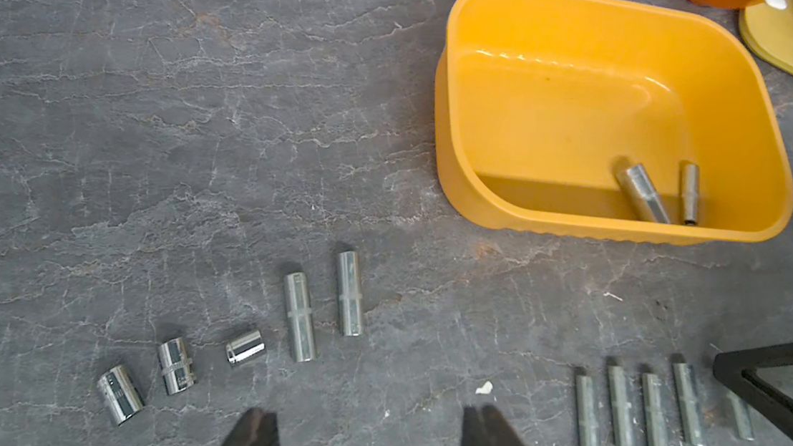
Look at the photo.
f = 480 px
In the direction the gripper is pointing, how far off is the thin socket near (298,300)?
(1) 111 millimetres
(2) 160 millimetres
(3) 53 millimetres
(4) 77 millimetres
2

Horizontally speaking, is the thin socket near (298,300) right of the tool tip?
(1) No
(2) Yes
1

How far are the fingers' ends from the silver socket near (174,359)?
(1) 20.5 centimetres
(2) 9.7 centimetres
1

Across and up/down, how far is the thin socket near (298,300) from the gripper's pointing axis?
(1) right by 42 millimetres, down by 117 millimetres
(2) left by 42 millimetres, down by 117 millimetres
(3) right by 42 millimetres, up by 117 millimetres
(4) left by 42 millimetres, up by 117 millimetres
2

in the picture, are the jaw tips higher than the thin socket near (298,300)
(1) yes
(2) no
2

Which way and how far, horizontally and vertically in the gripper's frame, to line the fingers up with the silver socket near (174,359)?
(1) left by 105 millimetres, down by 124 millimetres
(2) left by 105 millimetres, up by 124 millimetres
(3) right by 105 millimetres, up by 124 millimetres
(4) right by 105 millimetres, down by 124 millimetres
1

